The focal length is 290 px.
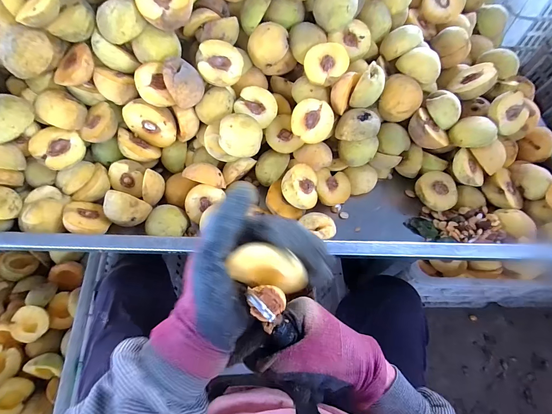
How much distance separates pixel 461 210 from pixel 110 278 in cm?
56.6

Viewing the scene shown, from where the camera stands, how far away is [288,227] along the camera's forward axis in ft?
0.738

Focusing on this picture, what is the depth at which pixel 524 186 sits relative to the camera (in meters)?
0.476

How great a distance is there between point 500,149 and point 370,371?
0.409 m

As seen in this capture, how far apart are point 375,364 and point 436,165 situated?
0.358 meters

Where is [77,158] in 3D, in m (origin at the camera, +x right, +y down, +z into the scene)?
(-0.302, -0.073, 0.438)

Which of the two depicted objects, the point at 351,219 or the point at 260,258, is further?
the point at 351,219

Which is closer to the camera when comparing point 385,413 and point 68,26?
point 385,413

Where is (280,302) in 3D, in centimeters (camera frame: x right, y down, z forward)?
(0.4, 7.9, 24.0)

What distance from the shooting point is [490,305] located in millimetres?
814

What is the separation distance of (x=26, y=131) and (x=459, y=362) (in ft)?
3.379

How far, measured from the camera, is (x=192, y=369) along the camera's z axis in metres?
0.229

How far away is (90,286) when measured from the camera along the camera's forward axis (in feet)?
1.745

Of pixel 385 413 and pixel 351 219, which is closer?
pixel 385 413

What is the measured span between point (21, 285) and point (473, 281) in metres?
0.960

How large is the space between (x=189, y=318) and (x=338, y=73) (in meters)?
0.379

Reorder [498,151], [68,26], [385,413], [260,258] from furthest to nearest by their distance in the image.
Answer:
[498,151]
[68,26]
[385,413]
[260,258]

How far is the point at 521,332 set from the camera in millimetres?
792

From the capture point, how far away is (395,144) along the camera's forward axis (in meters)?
0.461

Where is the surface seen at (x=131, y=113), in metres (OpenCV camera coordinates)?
(-0.216, -0.140, 0.430)

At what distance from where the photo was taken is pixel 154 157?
1.539 feet

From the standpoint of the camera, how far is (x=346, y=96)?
42.9cm

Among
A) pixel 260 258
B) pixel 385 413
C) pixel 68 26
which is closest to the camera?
pixel 260 258
